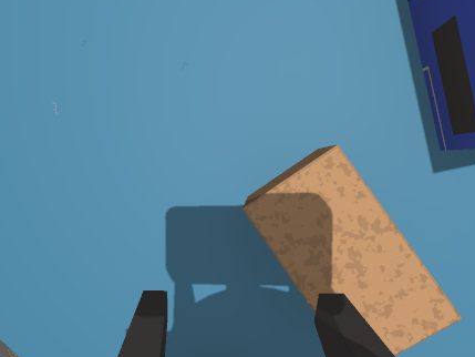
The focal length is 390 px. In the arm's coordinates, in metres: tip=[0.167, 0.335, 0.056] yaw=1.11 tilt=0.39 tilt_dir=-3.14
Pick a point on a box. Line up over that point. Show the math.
Box: at (348, 248)
Spot straight below the gripper: (249, 255)
Gap right in the image ≈ 0.034 m
Gap up in the image ≈ 0.016 m
Image right, in the arm's axes = (cos(yaw), sin(yaw)) = (cos(1.11), sin(1.11)) = (0.445, 0.896)
Image up, in the arm's axes = (-sin(yaw), cos(yaw)) = (-0.896, 0.445)
Move = gap right · image right + gap up · image up = 0.034 · (0.445, 0.896) + 0.016 · (-0.896, 0.445) = (0.001, 0.038) m
Target = tip + move = (0.167, 0.335) + (0.001, 0.038) = (0.168, 0.373) m
Length of the move = √(0.001² + 0.038²) = 0.038 m
Lined up to begin with (within 0.02 m)? 0.038 ≥ 0.02, so no
